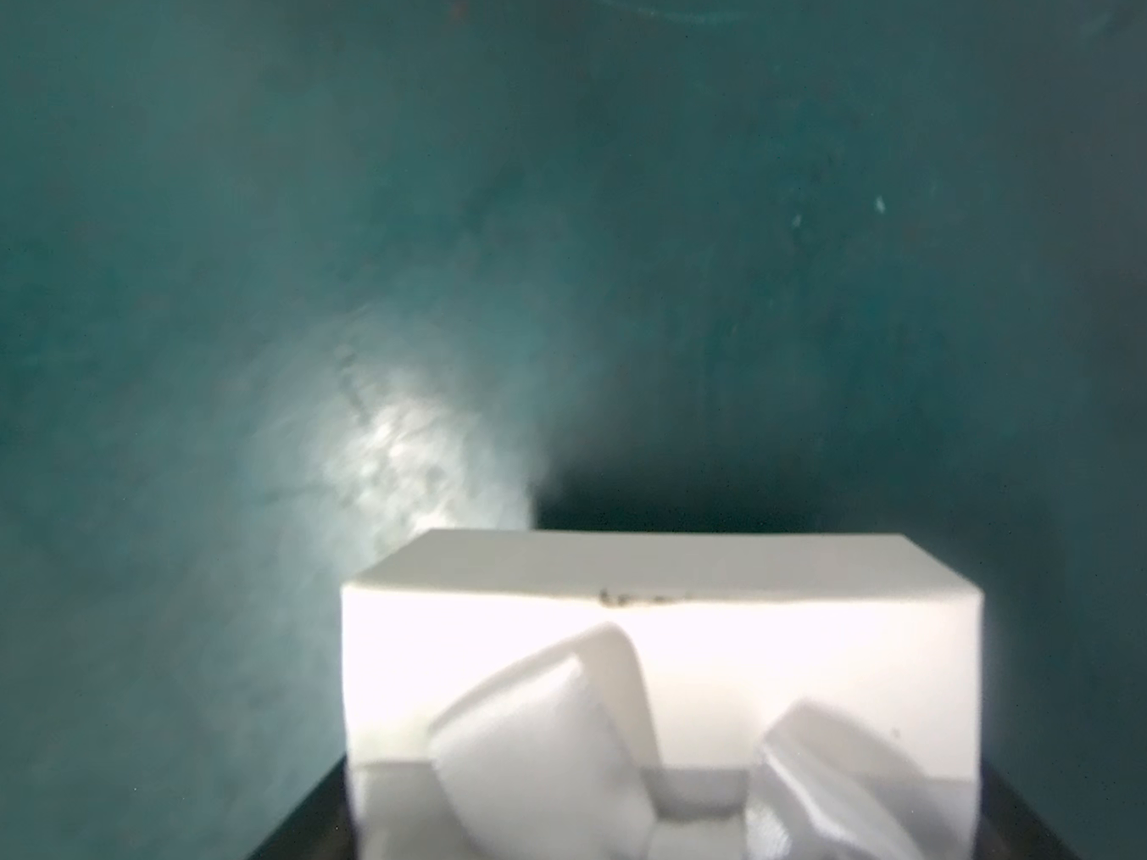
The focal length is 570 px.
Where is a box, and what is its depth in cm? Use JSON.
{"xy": [684, 721], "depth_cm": 6.4}
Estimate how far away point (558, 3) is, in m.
0.110
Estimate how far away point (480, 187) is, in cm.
11.3
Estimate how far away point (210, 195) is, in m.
0.119
